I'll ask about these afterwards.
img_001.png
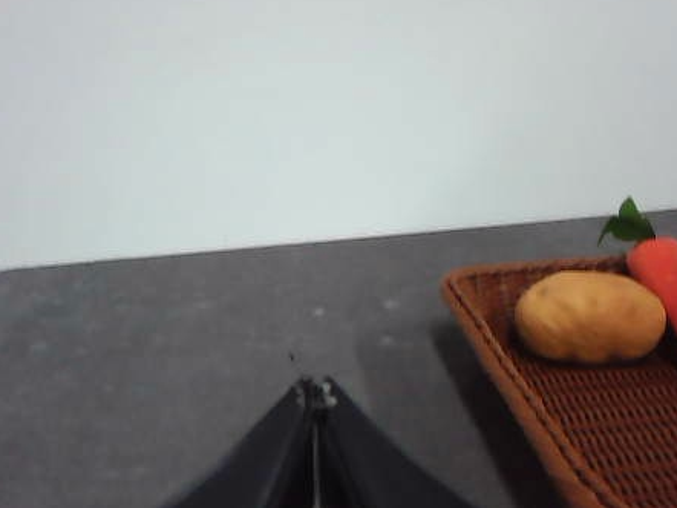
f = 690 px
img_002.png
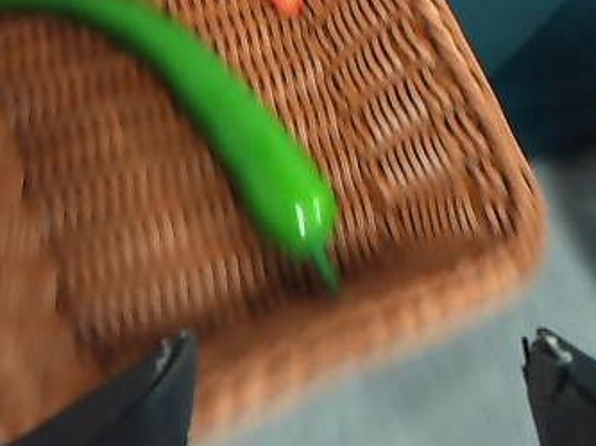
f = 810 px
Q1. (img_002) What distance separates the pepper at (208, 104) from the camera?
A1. 29.9 cm

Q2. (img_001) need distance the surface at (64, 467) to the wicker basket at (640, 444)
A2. 33.0 cm

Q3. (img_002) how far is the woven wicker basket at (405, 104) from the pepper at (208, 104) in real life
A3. 7.6 cm

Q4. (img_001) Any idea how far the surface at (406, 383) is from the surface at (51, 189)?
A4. 45.0 cm

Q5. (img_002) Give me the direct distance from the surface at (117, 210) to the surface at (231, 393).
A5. 9.5 cm

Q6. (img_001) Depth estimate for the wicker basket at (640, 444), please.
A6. 39.0 cm

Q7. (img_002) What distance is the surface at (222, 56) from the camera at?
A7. 33.6 cm

